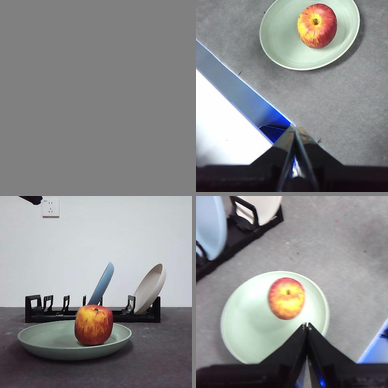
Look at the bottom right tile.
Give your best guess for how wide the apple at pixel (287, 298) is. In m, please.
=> ~0.067 meters
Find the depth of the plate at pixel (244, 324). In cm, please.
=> ~35.6 centimeters
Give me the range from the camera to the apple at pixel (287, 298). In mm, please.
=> ~312 millimeters
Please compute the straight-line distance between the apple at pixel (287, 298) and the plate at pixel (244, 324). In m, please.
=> ~0.112 meters
